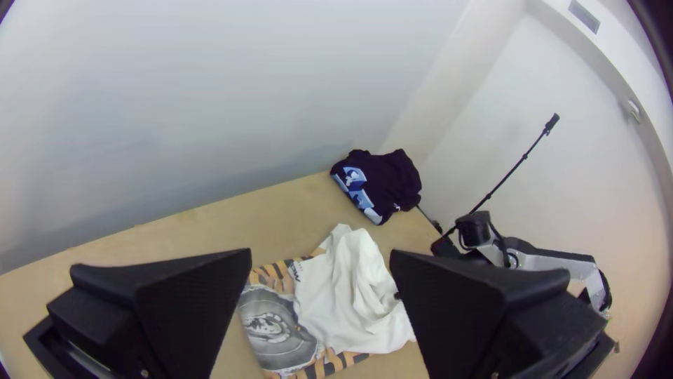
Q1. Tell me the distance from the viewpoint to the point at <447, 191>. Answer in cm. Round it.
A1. 183

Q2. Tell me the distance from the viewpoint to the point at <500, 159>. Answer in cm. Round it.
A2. 141

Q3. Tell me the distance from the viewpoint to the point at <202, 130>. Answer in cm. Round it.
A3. 47

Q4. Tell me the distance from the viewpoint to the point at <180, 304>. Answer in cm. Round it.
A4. 6

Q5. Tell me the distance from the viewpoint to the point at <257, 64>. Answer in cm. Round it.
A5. 43

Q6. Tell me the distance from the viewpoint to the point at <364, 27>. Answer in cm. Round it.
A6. 50

